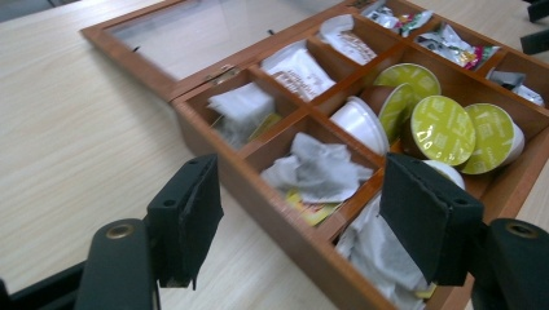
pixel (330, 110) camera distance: 20 centimeters.
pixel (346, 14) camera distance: 26 centimeters.
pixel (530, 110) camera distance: 20 centimeters.
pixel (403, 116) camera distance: 22 centimeters.
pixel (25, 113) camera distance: 24 centimeters.
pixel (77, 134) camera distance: 23 centimeters.
